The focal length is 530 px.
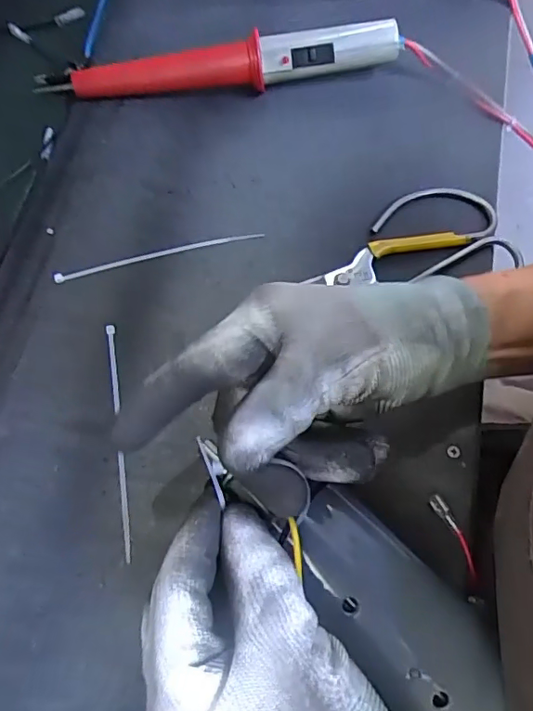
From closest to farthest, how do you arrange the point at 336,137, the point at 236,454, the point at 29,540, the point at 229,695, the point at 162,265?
1. the point at 229,695
2. the point at 236,454
3. the point at 29,540
4. the point at 162,265
5. the point at 336,137

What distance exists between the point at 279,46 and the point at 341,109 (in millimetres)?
66

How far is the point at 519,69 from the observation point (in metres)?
0.69

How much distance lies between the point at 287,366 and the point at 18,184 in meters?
0.30

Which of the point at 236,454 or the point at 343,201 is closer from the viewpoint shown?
the point at 236,454

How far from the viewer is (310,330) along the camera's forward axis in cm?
21.8

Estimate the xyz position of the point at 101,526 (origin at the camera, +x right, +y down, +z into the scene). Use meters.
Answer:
(-0.098, 0.102, 0.314)

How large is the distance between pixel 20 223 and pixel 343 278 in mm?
242

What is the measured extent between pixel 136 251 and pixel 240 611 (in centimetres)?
27.3

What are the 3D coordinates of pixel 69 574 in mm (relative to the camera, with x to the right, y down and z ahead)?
(-114, 126, 304)

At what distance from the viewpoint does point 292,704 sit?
0.558ft

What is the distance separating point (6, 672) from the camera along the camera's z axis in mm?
287

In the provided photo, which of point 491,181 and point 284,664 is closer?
point 284,664

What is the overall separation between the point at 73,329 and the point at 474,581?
291mm

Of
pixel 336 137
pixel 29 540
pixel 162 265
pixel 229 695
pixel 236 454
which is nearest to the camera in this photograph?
pixel 229 695

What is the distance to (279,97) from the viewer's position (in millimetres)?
431

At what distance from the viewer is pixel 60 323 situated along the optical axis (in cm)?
35.9

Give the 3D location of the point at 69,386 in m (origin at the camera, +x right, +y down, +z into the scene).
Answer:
(-0.129, 0.020, 0.344)

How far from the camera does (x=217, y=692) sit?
6.83 inches

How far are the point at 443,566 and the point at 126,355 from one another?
9.17 inches

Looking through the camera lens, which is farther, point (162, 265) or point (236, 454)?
point (162, 265)

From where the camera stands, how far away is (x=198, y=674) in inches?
6.87

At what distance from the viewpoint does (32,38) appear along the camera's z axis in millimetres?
468
